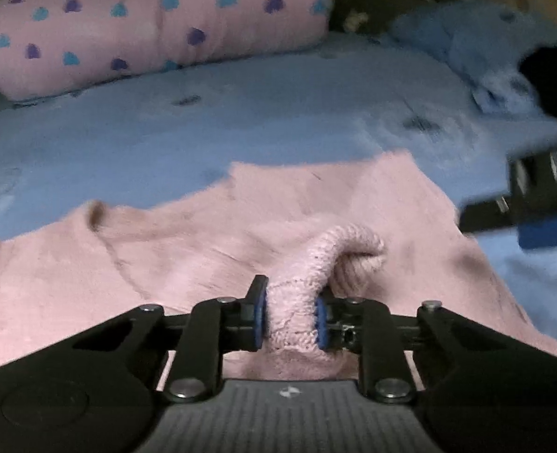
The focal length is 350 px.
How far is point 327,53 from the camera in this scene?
0.749 meters

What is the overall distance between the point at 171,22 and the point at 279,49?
25.7 centimetres

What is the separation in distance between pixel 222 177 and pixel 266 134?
100 mm

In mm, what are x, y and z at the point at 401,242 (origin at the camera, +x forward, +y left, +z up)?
(225, -83, -12)

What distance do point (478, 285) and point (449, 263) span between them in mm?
25

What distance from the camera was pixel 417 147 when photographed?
1.144 ft

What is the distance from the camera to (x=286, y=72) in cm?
62.4

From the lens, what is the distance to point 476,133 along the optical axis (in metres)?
0.364

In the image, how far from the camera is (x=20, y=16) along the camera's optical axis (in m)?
0.534

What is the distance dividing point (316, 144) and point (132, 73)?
22.23 inches

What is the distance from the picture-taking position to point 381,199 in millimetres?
258

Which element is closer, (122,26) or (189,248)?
(189,248)

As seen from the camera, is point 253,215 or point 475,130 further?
point 475,130

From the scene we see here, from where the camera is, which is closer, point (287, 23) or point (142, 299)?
point (142, 299)

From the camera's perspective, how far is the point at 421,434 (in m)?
0.047

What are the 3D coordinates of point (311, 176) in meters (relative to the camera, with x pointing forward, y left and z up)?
(0.303, -0.029, 0.044)

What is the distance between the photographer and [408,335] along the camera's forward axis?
9.2 centimetres

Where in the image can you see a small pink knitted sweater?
[58, 283]
